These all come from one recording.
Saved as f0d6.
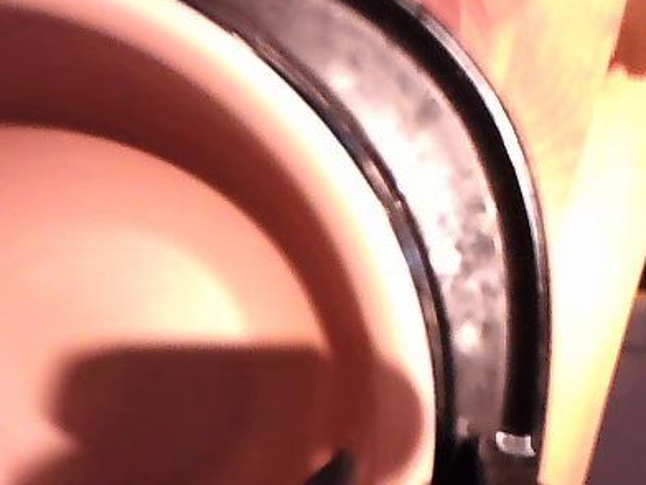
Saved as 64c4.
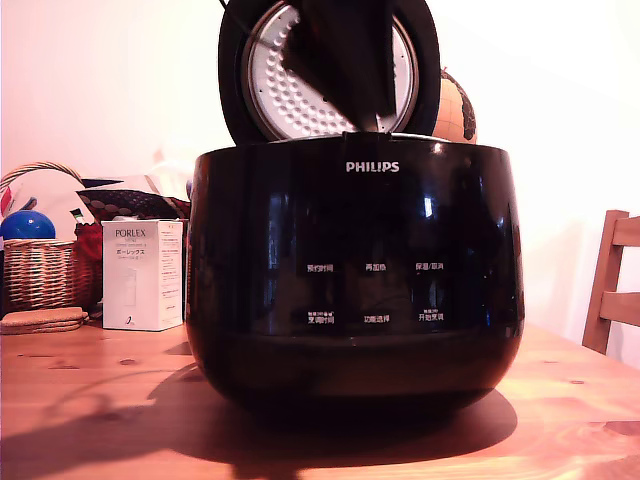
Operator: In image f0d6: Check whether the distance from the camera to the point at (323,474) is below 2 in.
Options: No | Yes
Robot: No
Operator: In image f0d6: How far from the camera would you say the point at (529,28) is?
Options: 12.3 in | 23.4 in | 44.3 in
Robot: 12.3 in
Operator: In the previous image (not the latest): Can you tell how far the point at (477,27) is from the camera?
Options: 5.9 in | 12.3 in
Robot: 12.3 in
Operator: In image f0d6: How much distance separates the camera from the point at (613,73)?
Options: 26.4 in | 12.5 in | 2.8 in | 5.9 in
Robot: 12.5 in
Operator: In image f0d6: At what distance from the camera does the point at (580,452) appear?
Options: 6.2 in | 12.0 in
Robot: 12.0 in
